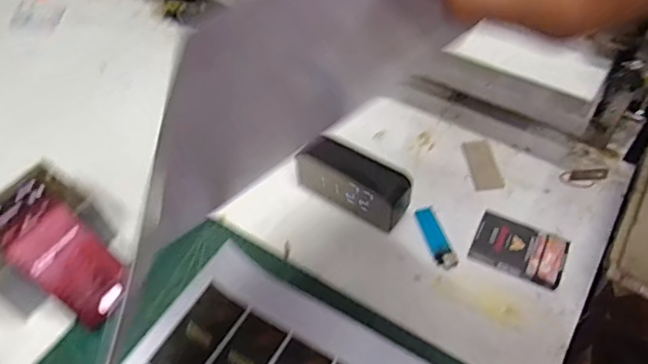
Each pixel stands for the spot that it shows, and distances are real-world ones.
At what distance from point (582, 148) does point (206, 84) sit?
0.496m

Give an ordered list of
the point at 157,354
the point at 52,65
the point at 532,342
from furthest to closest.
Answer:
the point at 52,65 → the point at 532,342 → the point at 157,354

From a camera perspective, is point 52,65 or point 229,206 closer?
point 229,206

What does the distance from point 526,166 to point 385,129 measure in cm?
19.3

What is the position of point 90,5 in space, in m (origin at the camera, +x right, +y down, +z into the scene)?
(-0.421, -0.320, 0.931)

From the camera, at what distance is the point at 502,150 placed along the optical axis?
0.691 m

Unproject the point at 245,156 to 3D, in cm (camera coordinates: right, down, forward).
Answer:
(-9.2, -3.0, 60.2)

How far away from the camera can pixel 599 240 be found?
61.3cm

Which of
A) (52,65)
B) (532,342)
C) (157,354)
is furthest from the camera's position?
(52,65)

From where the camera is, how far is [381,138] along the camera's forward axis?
0.722 metres

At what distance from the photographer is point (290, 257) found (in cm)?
60.9

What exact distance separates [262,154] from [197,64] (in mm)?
124

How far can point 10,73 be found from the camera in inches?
32.87

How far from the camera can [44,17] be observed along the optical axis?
925 mm

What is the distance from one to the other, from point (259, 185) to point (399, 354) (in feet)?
0.956

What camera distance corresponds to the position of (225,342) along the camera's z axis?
0.481 m

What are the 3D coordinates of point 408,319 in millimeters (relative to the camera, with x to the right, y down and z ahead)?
(90, 147, 551)

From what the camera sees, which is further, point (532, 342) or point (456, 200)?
point (456, 200)

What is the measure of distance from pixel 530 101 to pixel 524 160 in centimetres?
8.6

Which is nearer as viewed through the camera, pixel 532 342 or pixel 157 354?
pixel 157 354

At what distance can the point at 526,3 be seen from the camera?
16.4 cm

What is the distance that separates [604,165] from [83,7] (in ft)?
2.916

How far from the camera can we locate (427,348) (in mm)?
532
